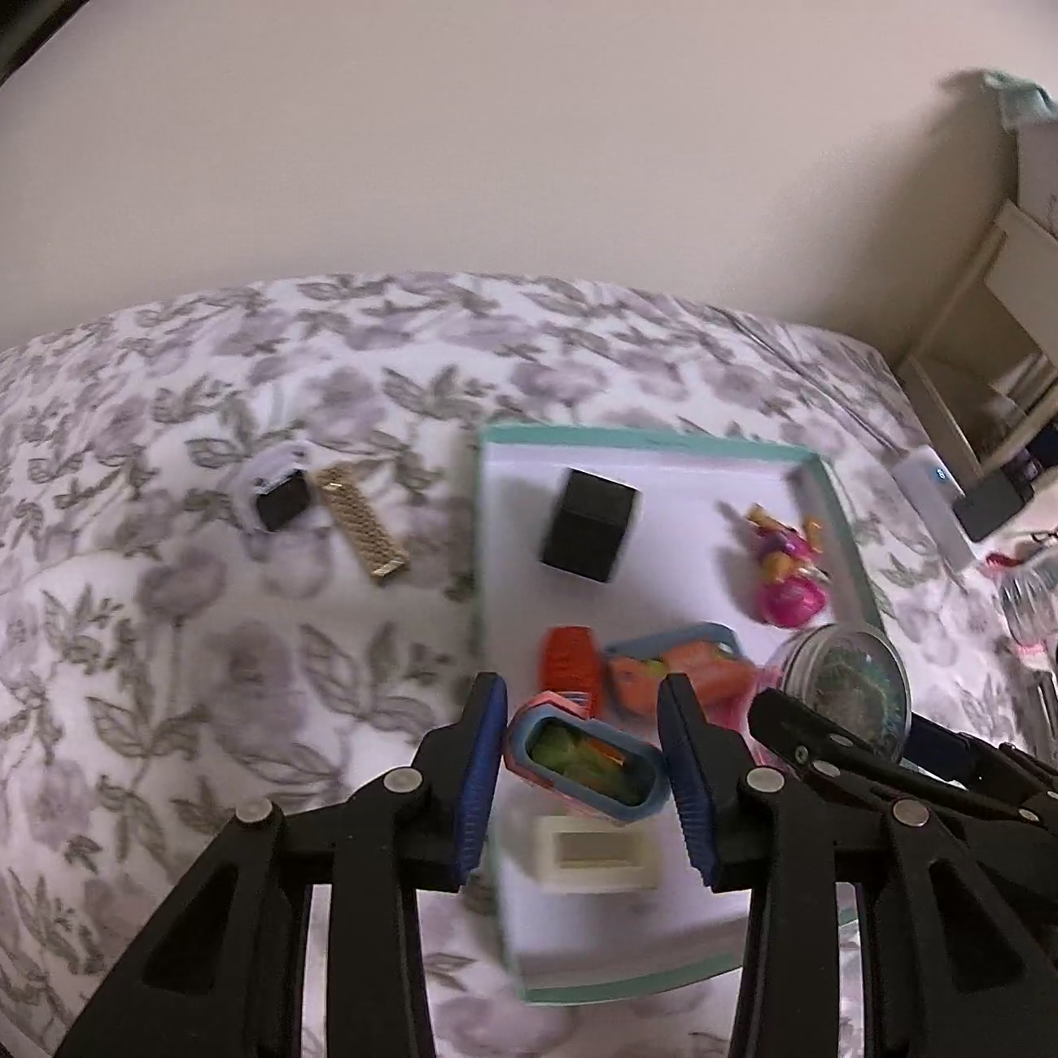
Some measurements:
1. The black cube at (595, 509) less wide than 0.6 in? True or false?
false
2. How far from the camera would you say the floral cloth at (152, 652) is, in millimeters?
roughly 201 mm
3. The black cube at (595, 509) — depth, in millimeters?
roughly 235 mm
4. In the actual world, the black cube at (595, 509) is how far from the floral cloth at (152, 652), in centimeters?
roughly 26.0 cm
